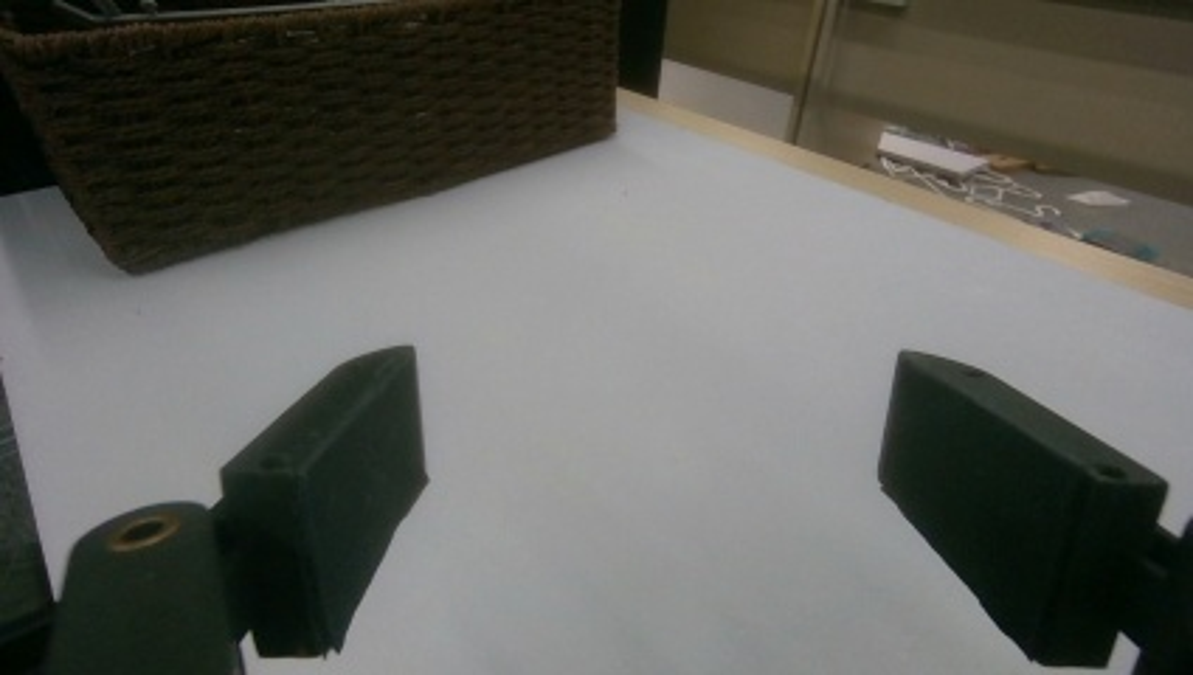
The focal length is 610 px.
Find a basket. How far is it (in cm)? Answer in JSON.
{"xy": [324, 127], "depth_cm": 36.6}
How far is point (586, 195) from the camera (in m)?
0.437
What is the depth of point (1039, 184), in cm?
209.2
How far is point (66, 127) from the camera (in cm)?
29.1
